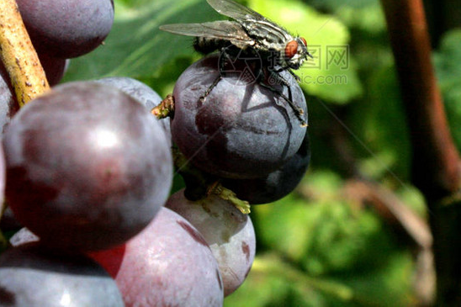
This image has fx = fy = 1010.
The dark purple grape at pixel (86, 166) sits 4.1 in from the camera.
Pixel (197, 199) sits 5.1 in from the camera.
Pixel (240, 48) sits 4.9 in from the camera.
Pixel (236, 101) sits 4.8 in from the camera.
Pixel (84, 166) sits 4.1 in from the camera.
